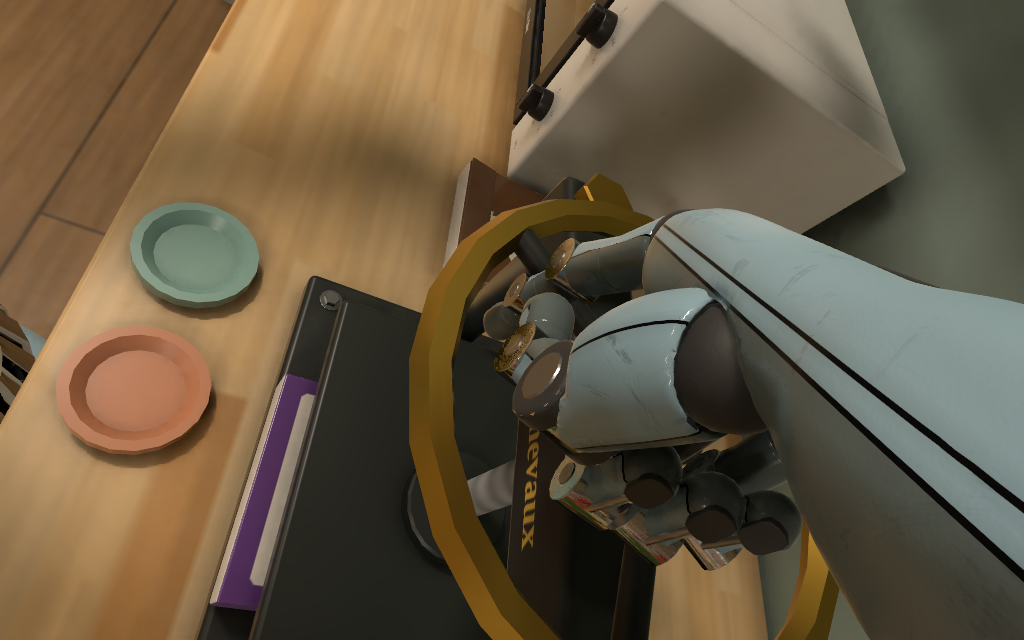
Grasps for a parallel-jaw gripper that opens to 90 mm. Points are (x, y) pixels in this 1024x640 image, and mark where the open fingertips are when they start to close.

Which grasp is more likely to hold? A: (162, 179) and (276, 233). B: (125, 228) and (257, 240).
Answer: B

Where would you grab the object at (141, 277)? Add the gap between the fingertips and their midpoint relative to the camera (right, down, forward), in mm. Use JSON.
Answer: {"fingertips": [[125, 233], [259, 248]], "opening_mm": 90, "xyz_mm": [-241, -60, 453]}

